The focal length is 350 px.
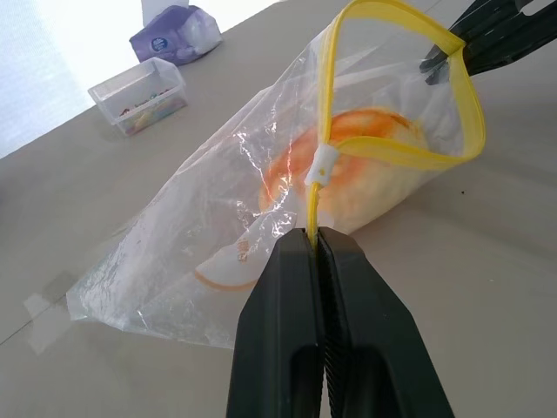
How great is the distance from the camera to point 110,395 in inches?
6.51

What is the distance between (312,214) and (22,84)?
2.617ft

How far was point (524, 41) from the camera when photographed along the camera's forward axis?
0.565 ft

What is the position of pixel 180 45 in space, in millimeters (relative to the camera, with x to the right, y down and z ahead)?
(-160, -277, 571)

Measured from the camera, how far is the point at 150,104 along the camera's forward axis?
41.1cm

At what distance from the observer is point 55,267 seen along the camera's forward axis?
9.97 inches

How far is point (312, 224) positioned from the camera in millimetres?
96

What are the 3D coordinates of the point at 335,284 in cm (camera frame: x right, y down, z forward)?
(1.2, 1.5, 7.1)

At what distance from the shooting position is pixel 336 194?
0.545 feet

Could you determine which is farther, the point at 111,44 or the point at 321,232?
the point at 111,44

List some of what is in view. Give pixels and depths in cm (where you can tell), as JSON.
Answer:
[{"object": "yellow zip strip", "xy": [473, 106], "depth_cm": 17.2}, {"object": "clear plastic bag", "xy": [217, 244]}, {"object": "small white slider", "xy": [323, 165], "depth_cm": 9.8}]

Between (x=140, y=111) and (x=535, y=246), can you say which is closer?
(x=535, y=246)

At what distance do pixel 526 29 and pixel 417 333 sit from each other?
0.184 metres

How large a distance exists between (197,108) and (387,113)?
11.13 inches

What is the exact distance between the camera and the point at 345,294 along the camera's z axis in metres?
0.068

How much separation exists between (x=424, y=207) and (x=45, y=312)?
9.48 inches

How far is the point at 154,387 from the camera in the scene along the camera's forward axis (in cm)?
16.0

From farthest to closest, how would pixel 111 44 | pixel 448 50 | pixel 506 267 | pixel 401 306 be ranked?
pixel 111 44, pixel 448 50, pixel 506 267, pixel 401 306
